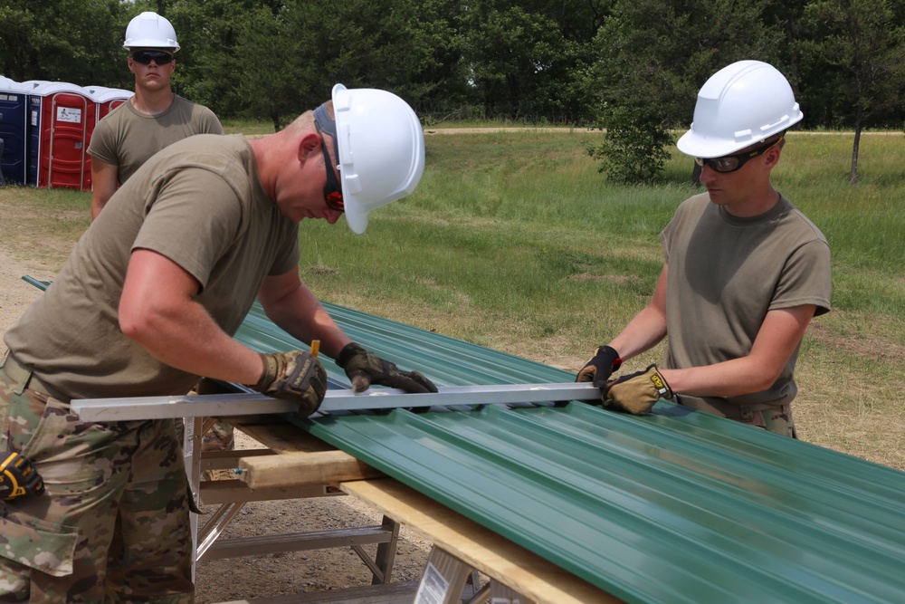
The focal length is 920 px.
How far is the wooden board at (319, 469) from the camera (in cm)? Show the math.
Edge pixels: (239, 478), (380, 472)
Real span ≈ 34.3 cm
Span in the image = √((380 - 239)² + (478 - 472)²) = 141 px
Depth = focal length · real span / span in the image = 920 · 34.3 / 141 = 223.8 cm
